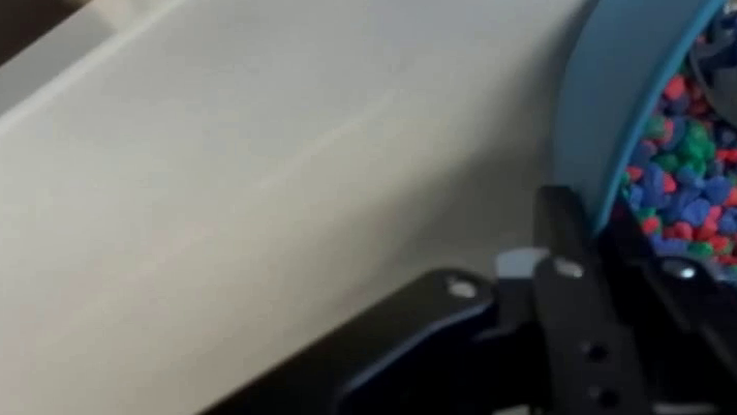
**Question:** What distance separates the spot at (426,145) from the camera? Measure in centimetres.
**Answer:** Approx. 20.8 centimetres.

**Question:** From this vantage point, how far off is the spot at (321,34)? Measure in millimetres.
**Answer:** Approx. 184 millimetres.

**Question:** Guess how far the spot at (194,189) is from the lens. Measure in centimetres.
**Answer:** Approx. 19.7 centimetres.

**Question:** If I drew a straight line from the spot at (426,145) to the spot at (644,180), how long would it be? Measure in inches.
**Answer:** Approx. 2.3 inches.

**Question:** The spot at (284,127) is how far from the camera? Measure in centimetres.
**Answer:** Approx. 19.4 centimetres.

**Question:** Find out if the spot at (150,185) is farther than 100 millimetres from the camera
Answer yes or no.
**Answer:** Yes.

